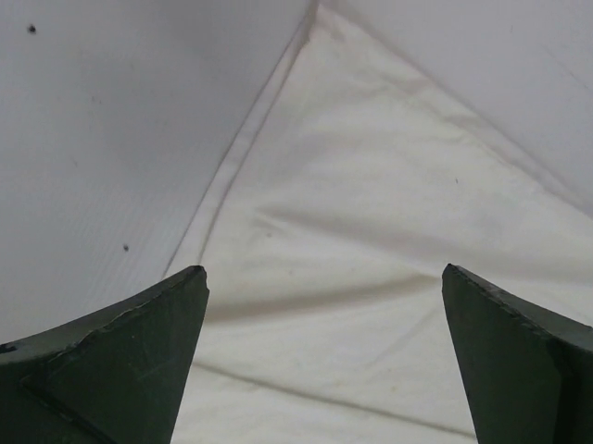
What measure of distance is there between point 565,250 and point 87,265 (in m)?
0.367

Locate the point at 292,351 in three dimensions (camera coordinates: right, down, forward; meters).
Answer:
(-0.003, 0.100, 0.317)

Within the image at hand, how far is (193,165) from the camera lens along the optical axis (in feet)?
0.884

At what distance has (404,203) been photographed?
0.976 feet

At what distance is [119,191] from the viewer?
10.51 inches

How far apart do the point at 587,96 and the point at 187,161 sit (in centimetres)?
30.0

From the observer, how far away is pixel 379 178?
0.289m

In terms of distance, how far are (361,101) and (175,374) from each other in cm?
21.3

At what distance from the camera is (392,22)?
0.871 feet

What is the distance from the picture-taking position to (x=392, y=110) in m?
0.279

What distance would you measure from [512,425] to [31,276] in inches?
11.25

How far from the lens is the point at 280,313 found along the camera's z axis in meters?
0.306

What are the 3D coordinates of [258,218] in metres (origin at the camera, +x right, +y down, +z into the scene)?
(-0.026, -0.002, 0.284)

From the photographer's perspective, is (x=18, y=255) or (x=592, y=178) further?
(x=592, y=178)

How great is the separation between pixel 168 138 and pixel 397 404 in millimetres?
281

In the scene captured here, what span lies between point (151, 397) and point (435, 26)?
0.895 ft

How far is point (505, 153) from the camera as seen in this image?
298mm

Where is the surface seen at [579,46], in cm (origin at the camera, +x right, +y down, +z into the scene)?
(20.9, -13.0, 28.5)

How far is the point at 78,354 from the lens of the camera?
0.079 m

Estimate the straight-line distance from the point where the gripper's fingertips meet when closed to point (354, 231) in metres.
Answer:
0.153

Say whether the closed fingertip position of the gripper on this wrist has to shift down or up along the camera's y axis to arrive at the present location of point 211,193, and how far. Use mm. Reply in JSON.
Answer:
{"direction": "up", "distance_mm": 38}

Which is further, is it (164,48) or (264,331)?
(264,331)

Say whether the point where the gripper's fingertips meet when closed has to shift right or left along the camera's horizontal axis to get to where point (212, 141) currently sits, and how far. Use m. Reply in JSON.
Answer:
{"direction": "left", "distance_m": 0.063}

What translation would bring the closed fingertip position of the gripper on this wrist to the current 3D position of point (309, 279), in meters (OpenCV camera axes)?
(-0.001, 0.023, 0.153)

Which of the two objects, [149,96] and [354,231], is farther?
[354,231]
